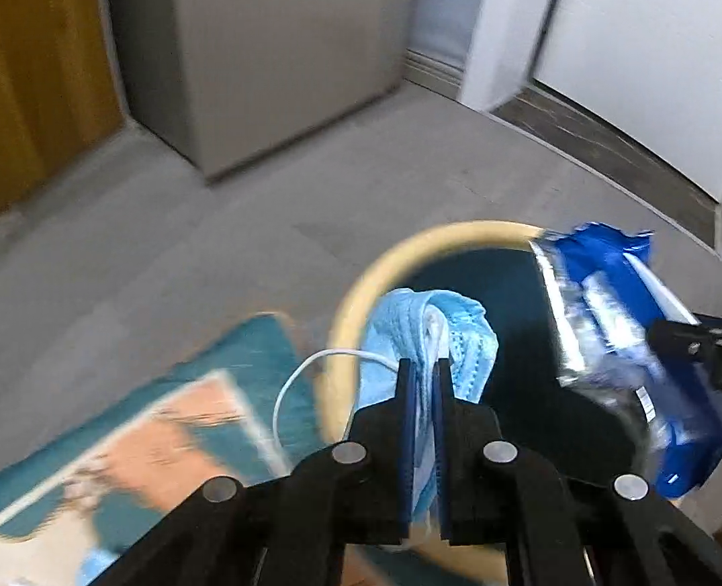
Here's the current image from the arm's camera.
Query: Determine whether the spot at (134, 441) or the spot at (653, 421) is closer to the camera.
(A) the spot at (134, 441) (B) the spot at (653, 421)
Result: (B)
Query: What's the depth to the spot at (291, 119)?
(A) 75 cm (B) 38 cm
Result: (A)
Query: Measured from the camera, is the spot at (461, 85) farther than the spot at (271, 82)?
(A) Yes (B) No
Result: (A)
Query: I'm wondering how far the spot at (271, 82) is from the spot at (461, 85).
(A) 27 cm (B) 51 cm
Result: (B)
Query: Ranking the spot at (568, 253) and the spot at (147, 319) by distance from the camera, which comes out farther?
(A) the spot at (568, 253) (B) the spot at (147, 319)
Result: (B)
